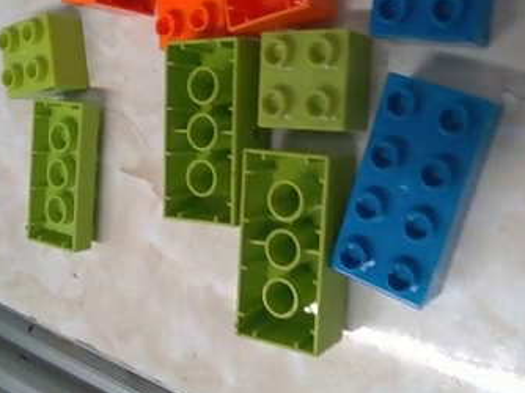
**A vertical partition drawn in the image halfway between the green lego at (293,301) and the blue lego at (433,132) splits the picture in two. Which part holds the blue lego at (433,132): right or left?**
right

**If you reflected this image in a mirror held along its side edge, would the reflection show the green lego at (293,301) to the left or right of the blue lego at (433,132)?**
right

